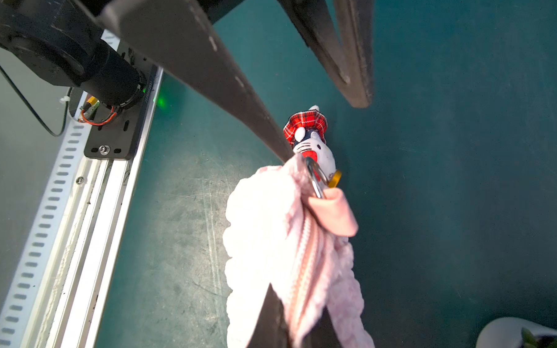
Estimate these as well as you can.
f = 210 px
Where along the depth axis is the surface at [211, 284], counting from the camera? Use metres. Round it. 0.24 metres
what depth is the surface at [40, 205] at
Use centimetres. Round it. 30 centimetres
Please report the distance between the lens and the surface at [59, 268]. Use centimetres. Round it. 27 centimetres
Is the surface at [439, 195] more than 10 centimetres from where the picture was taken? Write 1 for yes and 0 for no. 1
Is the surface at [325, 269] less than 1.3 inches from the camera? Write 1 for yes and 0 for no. 0
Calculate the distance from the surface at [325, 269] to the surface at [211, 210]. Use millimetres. 211 millimetres
